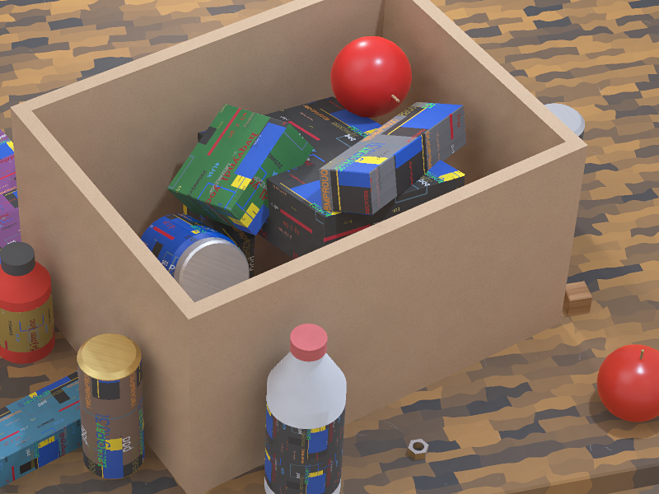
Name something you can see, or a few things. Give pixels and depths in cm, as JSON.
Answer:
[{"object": "bottle", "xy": [25, 305], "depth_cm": 196.6}]

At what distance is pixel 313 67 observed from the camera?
2.108 meters

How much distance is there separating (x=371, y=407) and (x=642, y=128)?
487mm

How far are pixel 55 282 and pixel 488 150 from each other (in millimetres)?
412

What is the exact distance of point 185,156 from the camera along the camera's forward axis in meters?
2.082

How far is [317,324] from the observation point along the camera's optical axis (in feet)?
6.107

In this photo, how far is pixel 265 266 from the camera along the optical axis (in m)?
2.114

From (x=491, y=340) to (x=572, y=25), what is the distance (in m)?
0.505

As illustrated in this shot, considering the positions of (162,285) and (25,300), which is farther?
(25,300)

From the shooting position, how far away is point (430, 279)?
6.282 ft

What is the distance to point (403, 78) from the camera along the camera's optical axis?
6.701ft

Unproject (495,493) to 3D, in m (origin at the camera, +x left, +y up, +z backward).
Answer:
(-0.143, -0.213, -1.928)

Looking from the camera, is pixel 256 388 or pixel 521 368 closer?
pixel 256 388

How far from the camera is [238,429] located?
1.889 meters

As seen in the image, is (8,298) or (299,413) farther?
(8,298)

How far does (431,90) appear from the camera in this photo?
209.6cm

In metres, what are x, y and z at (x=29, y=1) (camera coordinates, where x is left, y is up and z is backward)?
(0.322, 0.264, -2.396)

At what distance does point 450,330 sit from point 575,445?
149mm
